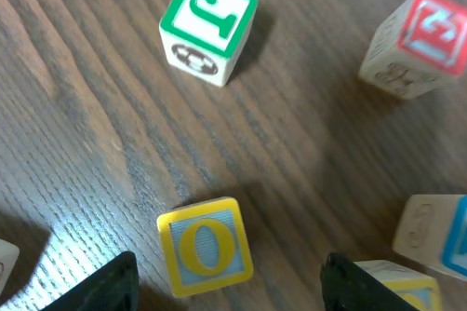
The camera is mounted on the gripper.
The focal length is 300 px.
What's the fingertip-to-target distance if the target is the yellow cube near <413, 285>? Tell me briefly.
Around 0.072 m to the yellow cube near <413, 285>.
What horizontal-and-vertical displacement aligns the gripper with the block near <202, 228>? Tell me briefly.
The move is 0.008 m to the left and 0.005 m up.
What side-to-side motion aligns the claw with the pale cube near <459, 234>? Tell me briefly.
It comes to 0.089 m to the right.
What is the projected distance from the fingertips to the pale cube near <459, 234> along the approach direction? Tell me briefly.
0.020 m more.
